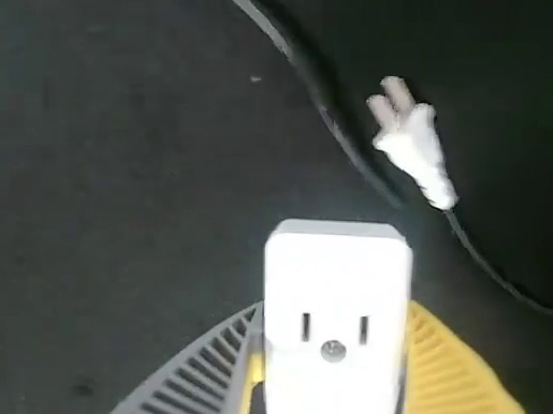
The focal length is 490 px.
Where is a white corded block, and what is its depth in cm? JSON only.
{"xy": [336, 277], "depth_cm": 11.3}
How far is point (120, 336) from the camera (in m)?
0.231
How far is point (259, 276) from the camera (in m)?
0.216
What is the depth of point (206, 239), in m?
0.211
